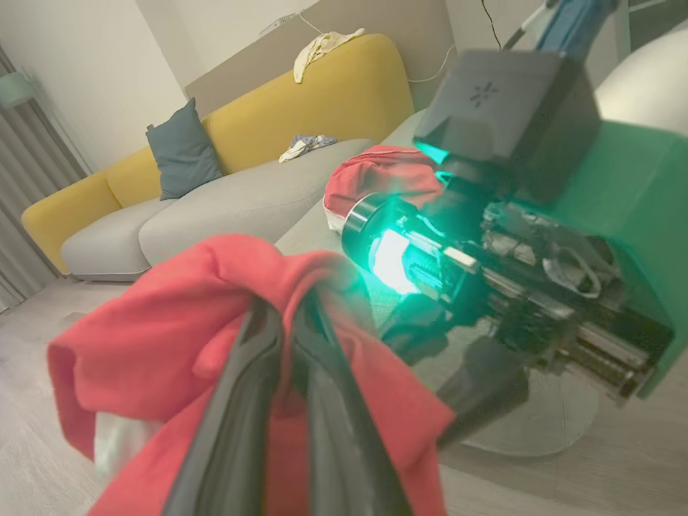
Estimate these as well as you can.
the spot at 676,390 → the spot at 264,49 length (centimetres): 186
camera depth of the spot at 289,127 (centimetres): 153
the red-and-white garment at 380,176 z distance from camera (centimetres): 56
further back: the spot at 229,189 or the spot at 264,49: spot at 264,49
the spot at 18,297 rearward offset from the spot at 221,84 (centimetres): 77
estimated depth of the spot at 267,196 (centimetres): 110
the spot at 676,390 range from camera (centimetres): 60
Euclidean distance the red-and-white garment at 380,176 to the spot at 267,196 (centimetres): 63
